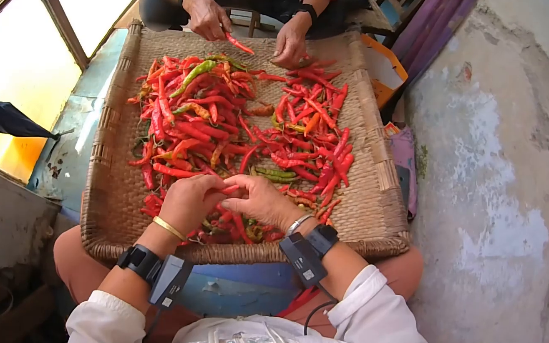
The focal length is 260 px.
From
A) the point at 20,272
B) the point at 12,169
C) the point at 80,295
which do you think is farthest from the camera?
the point at 12,169

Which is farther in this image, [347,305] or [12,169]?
[12,169]

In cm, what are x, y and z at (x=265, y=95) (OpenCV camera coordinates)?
(-1.7, -18.6, 60.9)

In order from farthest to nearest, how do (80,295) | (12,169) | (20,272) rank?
1. (12,169)
2. (20,272)
3. (80,295)

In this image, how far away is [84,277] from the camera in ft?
0.916

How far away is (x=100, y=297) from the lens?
227 millimetres

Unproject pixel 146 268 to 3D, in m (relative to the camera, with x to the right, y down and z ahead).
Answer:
(-0.158, 0.122, 0.277)

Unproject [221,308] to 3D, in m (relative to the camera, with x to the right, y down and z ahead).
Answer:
(-0.150, 0.419, 0.696)

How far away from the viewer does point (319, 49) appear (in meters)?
0.674

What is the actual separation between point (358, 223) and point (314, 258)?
0.228 m

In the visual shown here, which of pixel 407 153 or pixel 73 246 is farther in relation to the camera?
pixel 407 153

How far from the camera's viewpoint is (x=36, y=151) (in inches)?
26.06

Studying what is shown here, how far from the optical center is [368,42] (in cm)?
84.2

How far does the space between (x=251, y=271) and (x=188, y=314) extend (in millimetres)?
375

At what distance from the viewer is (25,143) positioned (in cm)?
60.6

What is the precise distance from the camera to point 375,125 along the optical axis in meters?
0.539

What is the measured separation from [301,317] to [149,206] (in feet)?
1.160

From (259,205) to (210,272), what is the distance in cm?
48.0

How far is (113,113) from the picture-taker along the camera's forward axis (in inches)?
16.60

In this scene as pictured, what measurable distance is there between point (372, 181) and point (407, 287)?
8.86 inches

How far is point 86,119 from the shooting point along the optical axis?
825 millimetres

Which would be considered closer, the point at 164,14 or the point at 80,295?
the point at 80,295

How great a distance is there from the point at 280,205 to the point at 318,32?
60.6 cm
